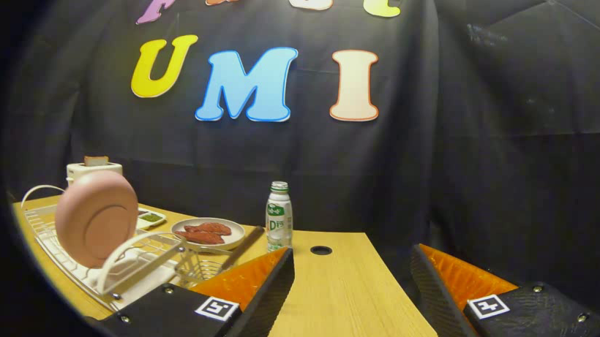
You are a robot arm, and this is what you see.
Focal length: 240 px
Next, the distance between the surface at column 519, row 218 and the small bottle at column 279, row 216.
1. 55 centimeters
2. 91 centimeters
1.
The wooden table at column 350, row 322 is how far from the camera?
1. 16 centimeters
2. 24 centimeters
2.
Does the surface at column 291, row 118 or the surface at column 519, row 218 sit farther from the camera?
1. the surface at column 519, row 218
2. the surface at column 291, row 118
2.
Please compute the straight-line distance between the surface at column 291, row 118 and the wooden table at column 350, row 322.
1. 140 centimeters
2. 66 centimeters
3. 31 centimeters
2.
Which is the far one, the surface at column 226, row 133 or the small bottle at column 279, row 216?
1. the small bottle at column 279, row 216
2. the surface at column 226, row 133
2.
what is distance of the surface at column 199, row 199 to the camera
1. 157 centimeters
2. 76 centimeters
2.
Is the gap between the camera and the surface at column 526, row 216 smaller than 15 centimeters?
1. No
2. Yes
1.
